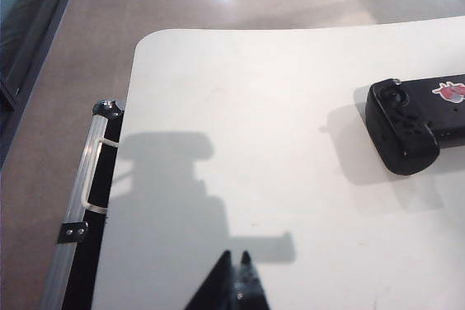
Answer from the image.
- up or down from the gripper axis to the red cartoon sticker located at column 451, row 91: Down.
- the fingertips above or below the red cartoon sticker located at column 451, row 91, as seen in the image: Below.
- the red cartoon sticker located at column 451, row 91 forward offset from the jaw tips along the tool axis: 308mm.
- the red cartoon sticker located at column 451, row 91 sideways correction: Right: 203mm.
